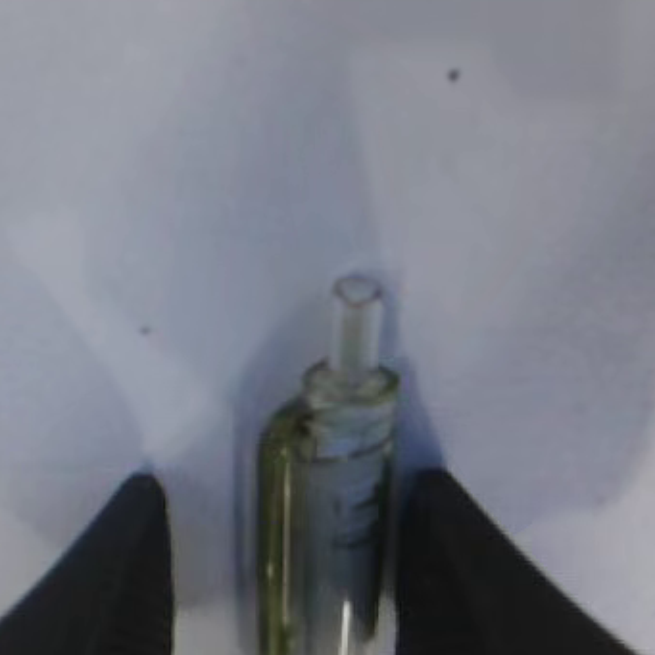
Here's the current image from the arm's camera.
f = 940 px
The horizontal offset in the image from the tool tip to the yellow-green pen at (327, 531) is 0.5 cm right.
